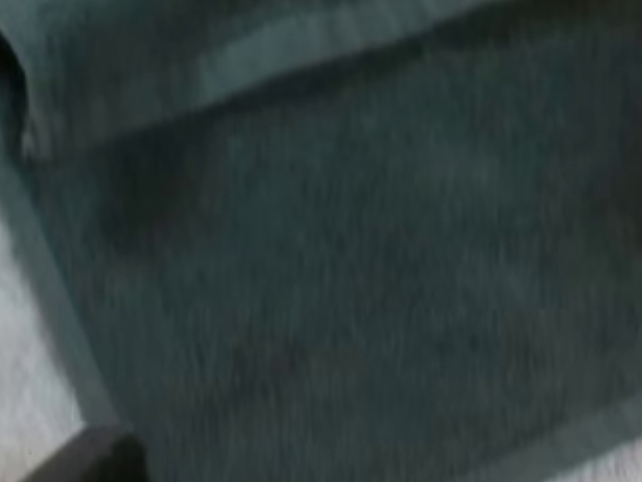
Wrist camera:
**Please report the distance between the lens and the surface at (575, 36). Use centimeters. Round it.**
Approximately 43 centimeters.

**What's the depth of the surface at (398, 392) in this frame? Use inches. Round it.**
Approximately 15 inches.

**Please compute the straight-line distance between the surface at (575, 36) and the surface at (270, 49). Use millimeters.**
Approximately 105 millimeters.

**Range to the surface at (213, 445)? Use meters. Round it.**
Approximately 0.37 meters.

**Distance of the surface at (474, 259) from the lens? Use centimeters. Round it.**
Approximately 40 centimeters.

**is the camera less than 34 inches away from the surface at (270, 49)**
Yes.

